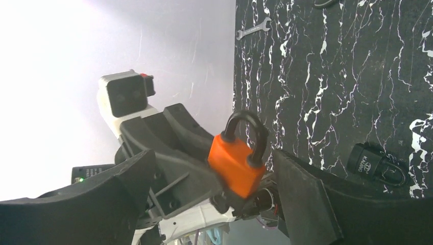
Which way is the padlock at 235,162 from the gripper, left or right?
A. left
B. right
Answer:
B
